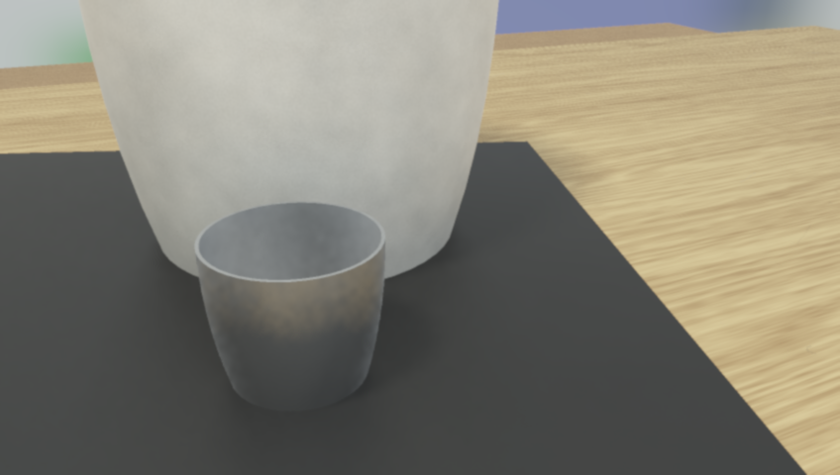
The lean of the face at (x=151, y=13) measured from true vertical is 3°.
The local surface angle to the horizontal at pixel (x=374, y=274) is 88°.
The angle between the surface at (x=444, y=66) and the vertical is 4°.
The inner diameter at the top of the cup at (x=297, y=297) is 6.5 centimeters.
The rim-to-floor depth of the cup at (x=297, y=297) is 5.0 centimeters.
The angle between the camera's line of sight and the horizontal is 25°.
